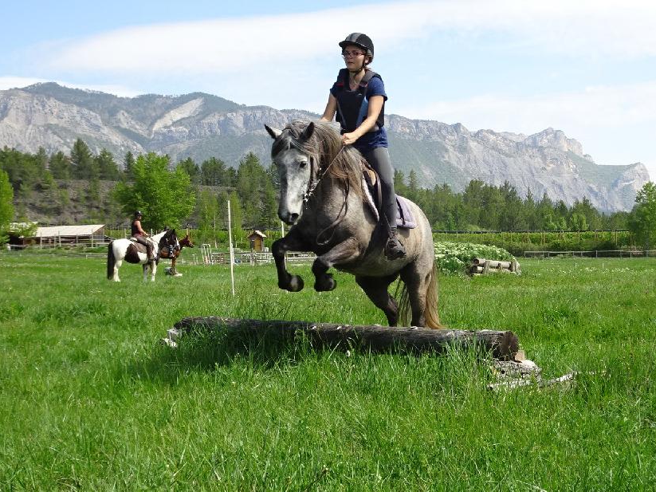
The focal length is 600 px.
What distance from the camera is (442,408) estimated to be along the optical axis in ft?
14.9

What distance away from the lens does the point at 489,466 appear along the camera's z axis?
11.5 feet

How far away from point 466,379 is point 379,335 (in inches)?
53.8

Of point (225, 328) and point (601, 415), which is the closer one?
point (601, 415)

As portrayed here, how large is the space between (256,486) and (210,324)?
4.49m

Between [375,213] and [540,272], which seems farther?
[540,272]

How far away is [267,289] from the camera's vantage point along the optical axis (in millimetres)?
15588

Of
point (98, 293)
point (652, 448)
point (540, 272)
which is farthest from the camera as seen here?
point (540, 272)

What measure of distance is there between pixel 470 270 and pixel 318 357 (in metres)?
20.4

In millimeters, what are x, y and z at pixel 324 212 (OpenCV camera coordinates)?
(-33, -353, 6289)

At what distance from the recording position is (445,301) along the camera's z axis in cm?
1322

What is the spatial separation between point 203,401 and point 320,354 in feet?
5.26

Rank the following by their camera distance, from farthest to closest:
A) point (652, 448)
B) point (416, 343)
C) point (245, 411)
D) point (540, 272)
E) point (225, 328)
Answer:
point (540, 272)
point (225, 328)
point (416, 343)
point (245, 411)
point (652, 448)

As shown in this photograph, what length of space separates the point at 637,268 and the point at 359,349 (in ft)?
104

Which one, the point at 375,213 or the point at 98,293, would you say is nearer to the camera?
the point at 375,213

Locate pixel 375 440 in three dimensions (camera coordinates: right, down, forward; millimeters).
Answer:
(320, 1321, 4045)

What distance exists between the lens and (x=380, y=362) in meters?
5.68

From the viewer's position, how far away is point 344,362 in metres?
5.91

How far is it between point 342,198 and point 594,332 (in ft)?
16.8

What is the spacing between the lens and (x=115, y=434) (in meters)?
4.39

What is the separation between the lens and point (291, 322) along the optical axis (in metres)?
6.89

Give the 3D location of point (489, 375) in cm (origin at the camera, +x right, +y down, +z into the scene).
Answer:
(145, 117, 535)

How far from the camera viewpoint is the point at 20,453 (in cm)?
426
